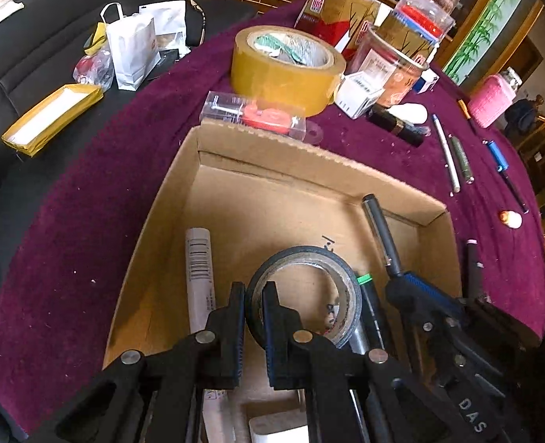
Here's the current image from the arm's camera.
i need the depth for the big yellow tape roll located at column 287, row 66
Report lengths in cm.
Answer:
approximately 16.6 centimetres
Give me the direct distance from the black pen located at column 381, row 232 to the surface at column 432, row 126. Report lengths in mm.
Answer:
approximately 270 millimetres
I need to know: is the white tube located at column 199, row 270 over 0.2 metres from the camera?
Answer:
no
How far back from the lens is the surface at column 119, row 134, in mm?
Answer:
approximately 158 millimetres
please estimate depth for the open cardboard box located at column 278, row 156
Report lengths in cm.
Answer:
approximately 15.1 centimetres
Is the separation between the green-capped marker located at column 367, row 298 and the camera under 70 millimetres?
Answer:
no
